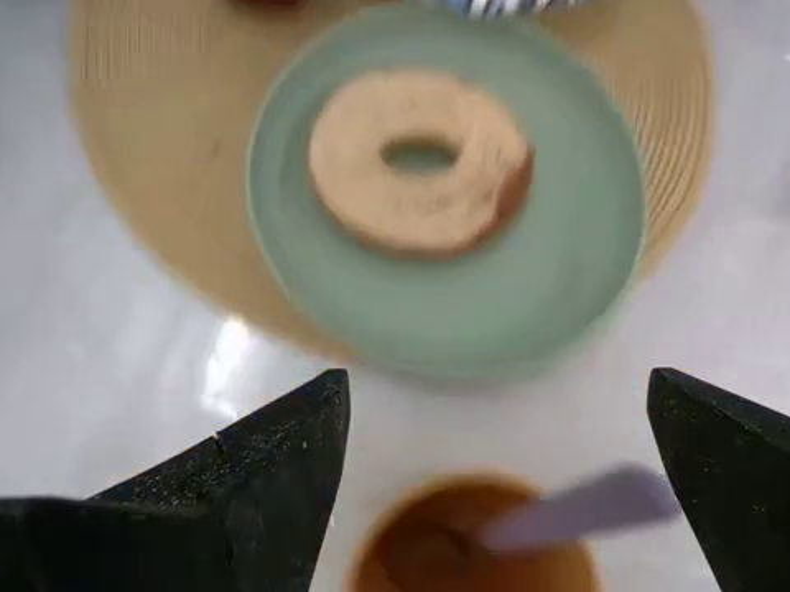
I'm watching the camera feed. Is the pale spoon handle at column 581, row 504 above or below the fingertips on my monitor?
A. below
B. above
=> A.
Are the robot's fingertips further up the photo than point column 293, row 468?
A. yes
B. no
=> A.
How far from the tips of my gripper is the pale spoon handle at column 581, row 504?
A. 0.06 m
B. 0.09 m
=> A.
